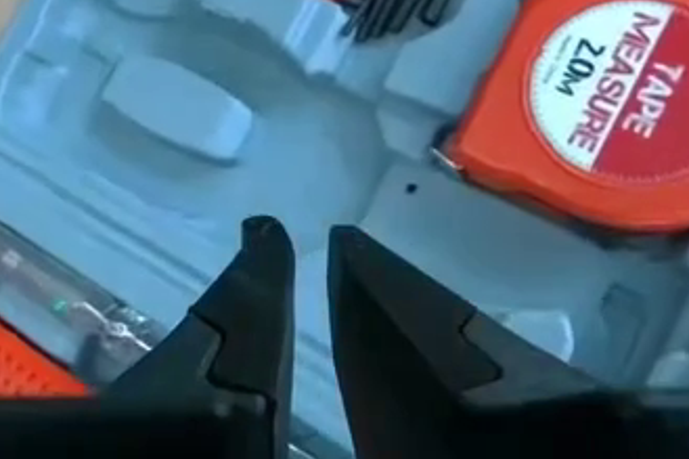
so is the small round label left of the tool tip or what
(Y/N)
N
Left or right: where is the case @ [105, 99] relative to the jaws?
Left
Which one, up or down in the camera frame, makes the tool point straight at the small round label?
Up
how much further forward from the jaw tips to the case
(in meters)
Roughly 0.103 metres
